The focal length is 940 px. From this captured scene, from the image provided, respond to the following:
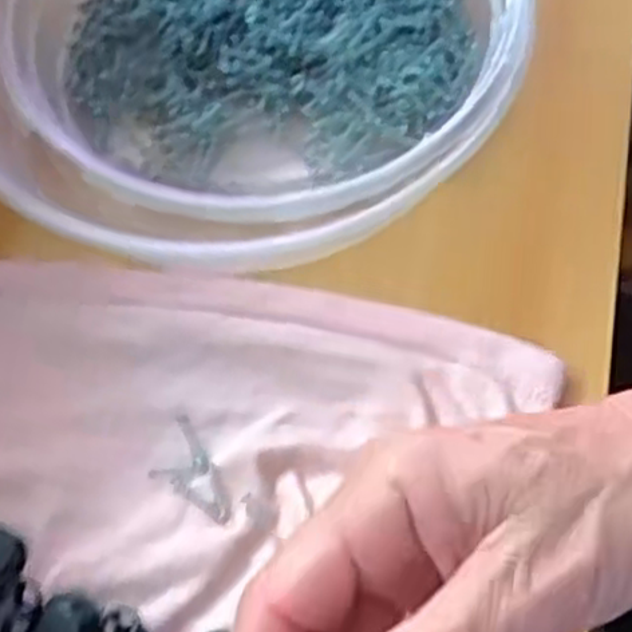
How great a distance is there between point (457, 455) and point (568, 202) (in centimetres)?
40.1

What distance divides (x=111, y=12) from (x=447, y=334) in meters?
0.195

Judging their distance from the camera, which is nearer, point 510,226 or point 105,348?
point 105,348

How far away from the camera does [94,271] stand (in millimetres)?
352

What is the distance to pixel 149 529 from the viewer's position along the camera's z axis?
0.311 m

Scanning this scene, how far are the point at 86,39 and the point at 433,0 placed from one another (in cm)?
14.4

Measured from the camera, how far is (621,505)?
0.201 m

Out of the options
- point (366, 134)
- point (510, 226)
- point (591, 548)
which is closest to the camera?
point (591, 548)

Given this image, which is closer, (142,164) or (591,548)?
(591,548)

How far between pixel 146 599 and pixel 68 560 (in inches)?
1.17

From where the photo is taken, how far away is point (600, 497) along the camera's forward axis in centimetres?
20.2

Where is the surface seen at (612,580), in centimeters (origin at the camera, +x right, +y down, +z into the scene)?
(6.4, 5.7, 20.2)

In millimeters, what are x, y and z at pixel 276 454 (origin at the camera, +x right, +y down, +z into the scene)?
(-13, 46, 313)

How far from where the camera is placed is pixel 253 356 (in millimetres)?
334

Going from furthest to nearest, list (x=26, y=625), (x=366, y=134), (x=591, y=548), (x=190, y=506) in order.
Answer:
(x=366, y=134), (x=190, y=506), (x=26, y=625), (x=591, y=548)

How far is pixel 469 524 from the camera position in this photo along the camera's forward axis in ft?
0.685

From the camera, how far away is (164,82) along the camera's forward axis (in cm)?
38.0

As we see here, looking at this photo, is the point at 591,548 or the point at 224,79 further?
the point at 224,79

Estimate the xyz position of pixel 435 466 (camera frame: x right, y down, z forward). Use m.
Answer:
(0.027, 0.034, 0.212)

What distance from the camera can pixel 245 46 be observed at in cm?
38.1

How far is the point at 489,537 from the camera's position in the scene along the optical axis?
0.206m

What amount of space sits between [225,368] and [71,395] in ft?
0.180

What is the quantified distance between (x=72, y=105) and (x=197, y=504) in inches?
6.81
